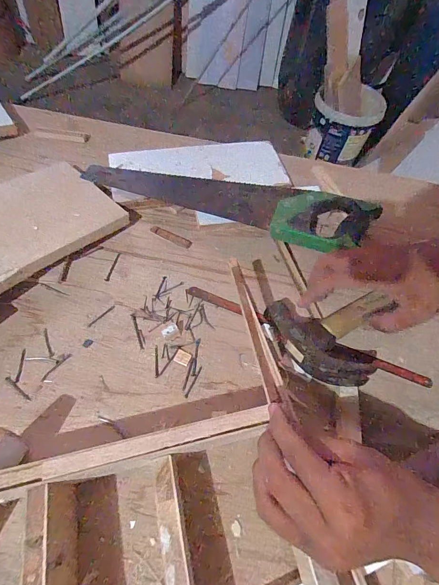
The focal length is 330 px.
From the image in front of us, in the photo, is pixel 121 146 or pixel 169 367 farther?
pixel 121 146

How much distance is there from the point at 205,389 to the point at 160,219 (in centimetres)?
26.2

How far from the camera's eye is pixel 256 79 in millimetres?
483

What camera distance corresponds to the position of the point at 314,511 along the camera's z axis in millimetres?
227

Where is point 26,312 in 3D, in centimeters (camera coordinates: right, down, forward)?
(-23.6, 2.4, 39.9)

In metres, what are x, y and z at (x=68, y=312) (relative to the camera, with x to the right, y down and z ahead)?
(-0.188, 0.025, 0.406)

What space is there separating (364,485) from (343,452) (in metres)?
0.03

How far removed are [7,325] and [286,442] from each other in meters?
0.34

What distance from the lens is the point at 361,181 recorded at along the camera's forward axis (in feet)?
1.91

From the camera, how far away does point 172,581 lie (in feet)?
0.82

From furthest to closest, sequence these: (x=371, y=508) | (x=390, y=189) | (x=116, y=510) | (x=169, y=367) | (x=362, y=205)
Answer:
(x=390, y=189) > (x=362, y=205) > (x=169, y=367) > (x=116, y=510) > (x=371, y=508)

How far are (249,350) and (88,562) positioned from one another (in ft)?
0.80

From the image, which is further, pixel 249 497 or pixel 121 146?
pixel 121 146

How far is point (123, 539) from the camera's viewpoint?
30.0 cm

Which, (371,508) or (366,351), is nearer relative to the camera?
(371,508)

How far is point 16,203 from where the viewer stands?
44.3cm

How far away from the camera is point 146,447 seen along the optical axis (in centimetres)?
28.2

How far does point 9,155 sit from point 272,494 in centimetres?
61.5

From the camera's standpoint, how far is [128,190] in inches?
19.34

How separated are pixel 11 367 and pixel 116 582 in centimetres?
23.1

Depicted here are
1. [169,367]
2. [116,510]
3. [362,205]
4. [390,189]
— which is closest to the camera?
[116,510]

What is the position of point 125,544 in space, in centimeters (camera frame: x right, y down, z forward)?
(-8.3, 22.2, 29.9)

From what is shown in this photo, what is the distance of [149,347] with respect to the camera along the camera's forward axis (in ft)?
1.29
